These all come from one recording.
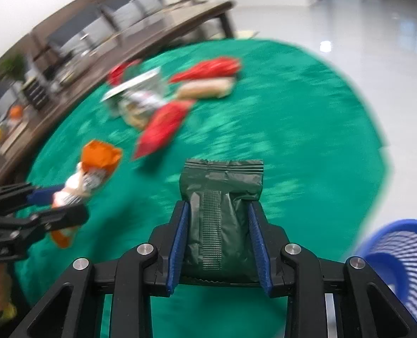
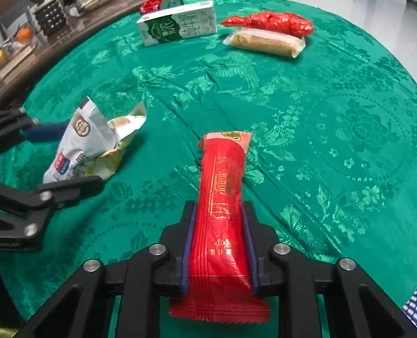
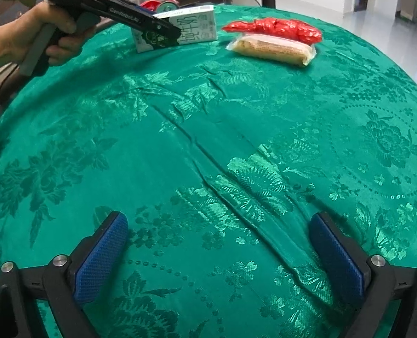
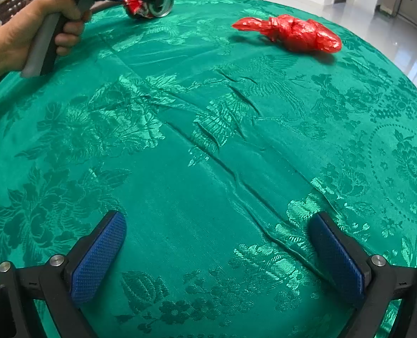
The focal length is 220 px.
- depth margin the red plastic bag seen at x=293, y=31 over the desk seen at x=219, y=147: 0.05 m
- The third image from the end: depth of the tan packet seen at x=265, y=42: 0.21 m
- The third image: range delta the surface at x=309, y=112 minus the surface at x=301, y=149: 0.02 m
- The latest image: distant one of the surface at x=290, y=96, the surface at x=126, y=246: the surface at x=290, y=96
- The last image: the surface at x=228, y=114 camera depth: 0.15 m
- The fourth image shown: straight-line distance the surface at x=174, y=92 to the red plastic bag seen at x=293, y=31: 0.15 m
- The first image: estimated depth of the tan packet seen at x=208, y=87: 0.30 m
